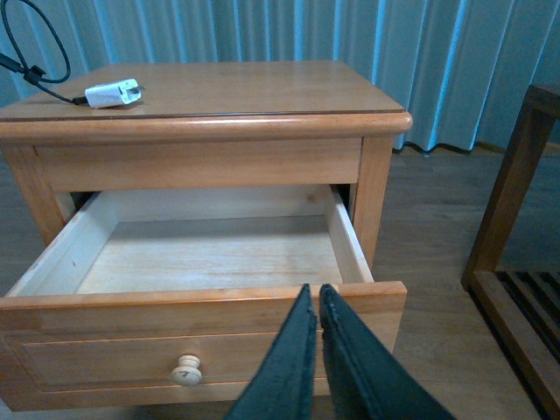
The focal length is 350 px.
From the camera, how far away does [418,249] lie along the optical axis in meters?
0.982

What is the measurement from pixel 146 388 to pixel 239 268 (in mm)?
181

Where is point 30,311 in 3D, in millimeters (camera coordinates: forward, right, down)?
(269, -196, 76)

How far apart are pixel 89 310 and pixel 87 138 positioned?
0.196m

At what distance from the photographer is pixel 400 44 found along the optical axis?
1.446 meters

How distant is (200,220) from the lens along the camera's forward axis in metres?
0.560

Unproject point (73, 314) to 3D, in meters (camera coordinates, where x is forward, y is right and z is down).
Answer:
(0.273, -0.164, 0.079)

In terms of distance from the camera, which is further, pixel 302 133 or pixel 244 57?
pixel 244 57

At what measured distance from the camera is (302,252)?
1.607 feet

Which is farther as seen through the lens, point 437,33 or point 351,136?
point 437,33

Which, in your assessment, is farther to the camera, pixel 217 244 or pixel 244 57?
pixel 244 57

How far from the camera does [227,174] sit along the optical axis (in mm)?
413

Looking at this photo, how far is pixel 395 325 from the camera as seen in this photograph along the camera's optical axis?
0.985ft

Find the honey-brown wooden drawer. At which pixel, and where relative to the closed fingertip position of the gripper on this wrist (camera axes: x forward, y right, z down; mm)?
(201, 346), offset (199, -76, 91)

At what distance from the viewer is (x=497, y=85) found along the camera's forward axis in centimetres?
151.1

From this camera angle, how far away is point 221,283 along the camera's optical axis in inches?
17.35

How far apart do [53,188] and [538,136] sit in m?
0.804

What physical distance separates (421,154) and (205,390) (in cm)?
154.8
